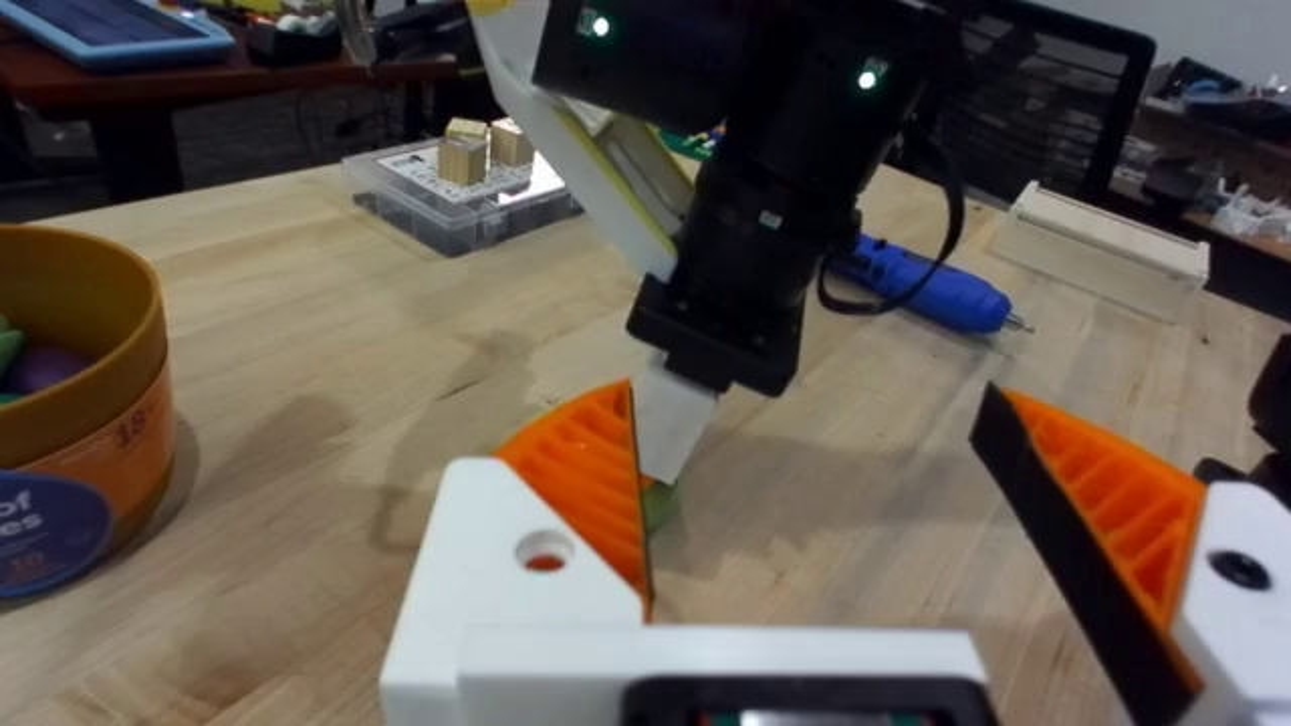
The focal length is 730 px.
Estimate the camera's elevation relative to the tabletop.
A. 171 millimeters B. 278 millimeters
B
